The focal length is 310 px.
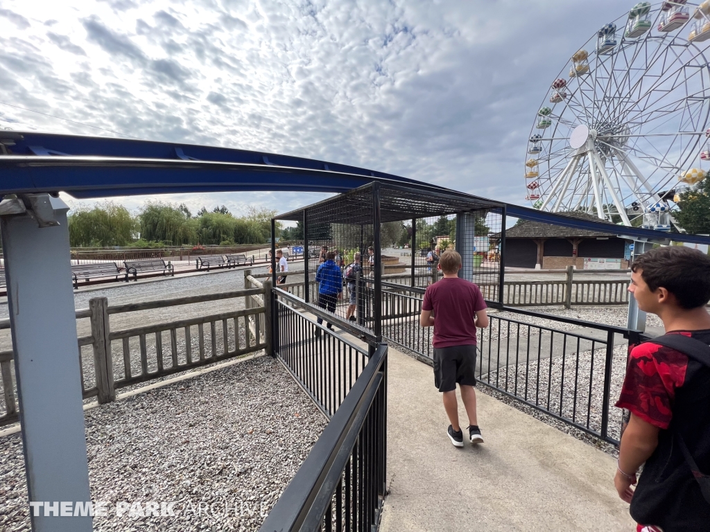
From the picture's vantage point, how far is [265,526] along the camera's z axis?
684 mm

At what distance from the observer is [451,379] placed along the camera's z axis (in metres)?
2.55

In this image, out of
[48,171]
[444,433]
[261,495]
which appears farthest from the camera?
[444,433]

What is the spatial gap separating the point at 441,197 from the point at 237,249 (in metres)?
37.6

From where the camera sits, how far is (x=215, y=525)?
2.00 m

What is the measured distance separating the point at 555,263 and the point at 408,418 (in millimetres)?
22886

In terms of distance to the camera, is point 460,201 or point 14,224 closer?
point 14,224

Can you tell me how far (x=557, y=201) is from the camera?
27250mm

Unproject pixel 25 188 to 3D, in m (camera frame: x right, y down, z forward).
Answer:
(-1.11, -0.26, 1.05)

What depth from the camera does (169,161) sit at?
59.2 inches

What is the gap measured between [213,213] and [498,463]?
53.6 m

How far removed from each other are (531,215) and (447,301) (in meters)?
3.92

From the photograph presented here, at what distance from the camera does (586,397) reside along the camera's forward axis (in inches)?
144

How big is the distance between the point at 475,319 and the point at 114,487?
10.2 feet

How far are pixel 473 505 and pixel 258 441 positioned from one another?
5.94 ft

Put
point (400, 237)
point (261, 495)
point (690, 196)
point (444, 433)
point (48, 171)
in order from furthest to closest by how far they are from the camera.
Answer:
point (690, 196), point (400, 237), point (444, 433), point (261, 495), point (48, 171)

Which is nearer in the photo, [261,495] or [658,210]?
[261,495]

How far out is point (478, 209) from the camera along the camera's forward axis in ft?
13.5

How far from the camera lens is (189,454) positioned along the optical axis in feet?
8.65

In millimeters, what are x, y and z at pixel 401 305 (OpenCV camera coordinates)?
(1149, 977, 7801)

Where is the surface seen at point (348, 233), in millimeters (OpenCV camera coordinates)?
(-70, -349, 3314)

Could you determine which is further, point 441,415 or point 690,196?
point 690,196

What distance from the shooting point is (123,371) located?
4.34m
